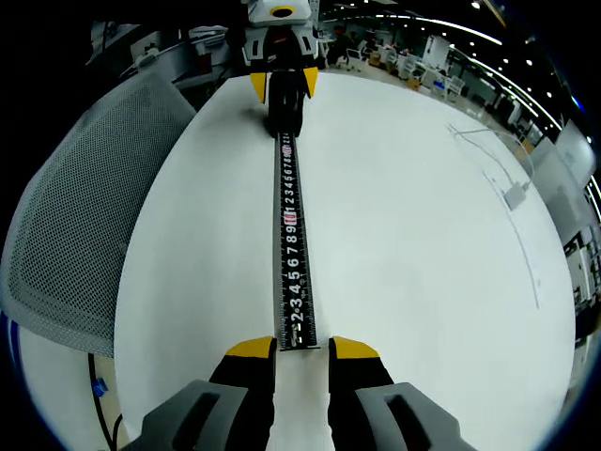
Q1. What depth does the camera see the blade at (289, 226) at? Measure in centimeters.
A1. 16.5

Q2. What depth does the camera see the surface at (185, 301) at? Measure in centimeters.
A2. 13.6

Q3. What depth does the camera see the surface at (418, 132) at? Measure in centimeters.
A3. 26.2

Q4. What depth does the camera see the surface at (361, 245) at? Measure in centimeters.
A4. 16.3

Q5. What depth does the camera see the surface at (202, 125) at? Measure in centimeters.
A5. 25.2

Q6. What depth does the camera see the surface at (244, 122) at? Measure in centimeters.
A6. 24.8

